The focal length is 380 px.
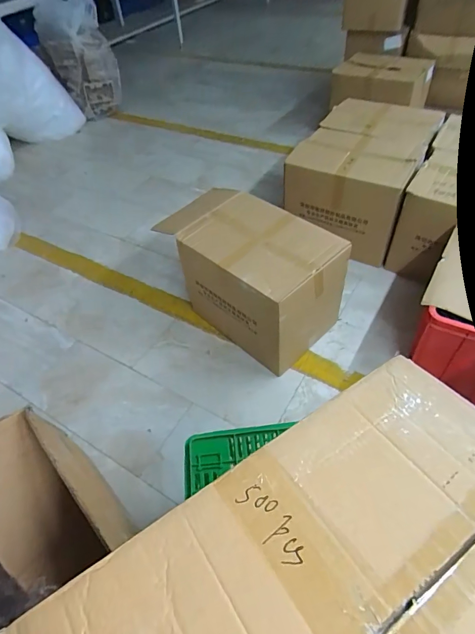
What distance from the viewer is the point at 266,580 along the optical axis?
337 millimetres

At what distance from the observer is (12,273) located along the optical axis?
185.2cm

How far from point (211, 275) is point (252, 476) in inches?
36.85

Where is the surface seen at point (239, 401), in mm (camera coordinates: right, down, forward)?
(6, 294, 1320)

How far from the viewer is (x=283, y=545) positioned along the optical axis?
354 millimetres

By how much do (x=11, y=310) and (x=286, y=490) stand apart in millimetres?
1692

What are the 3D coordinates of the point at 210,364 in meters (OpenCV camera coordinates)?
(-0.103, 0.180, 1.435)

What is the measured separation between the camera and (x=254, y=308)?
1.202 m

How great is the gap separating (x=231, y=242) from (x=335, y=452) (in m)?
0.960

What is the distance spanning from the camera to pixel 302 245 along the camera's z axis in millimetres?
1187

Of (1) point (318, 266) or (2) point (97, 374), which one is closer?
(1) point (318, 266)

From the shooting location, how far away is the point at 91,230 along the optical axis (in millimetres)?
2052

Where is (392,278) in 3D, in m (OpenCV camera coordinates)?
(0.634, -0.156, 1.546)

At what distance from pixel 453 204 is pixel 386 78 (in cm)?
105.3

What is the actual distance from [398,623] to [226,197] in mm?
1315

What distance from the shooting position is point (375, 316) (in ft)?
4.770

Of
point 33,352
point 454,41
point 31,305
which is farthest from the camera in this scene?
point 454,41

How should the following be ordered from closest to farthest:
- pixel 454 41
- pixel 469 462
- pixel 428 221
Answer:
pixel 469 462
pixel 428 221
pixel 454 41

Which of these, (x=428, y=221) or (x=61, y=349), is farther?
(x=61, y=349)

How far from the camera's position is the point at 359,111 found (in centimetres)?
170.2

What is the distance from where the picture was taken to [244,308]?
125.1 cm

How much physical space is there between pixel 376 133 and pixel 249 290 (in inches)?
39.13
